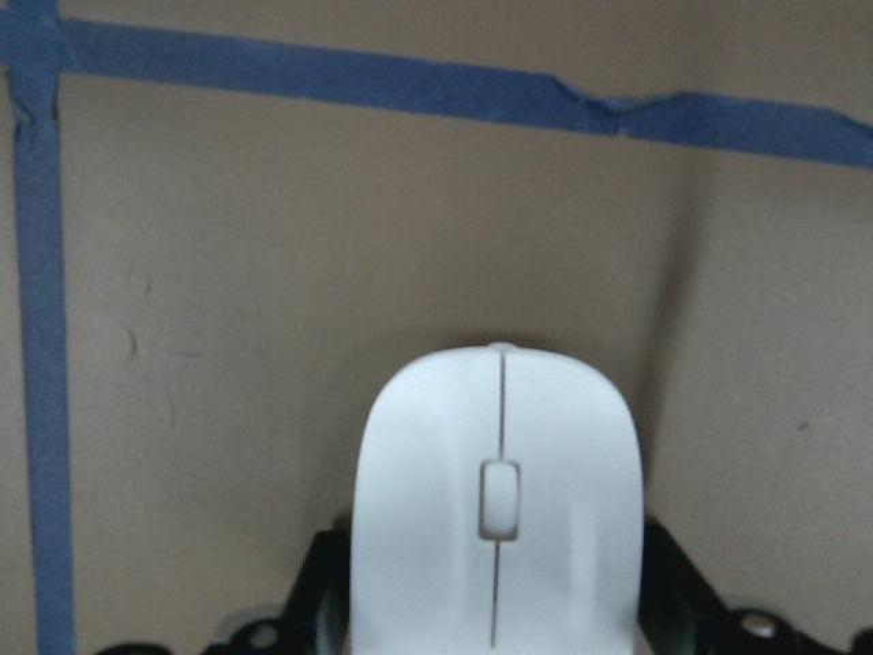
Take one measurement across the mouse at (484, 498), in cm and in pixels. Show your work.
Real span ≈ 5.8 cm
Edge pixels: (355, 498), (641, 498)
Span in pixels = 641 - 355 = 286 px
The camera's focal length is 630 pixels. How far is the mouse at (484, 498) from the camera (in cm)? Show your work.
Distance = focal length * real span / span in pixels = 630 * 5.8 / 286 = 12.8 cm
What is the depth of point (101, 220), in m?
0.133
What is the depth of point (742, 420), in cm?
13.9
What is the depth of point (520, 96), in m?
0.124
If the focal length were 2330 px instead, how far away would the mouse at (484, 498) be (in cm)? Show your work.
Distance = focal length * real span / span in pixels = 2330 * 5.8 / 286 = 47.3 cm
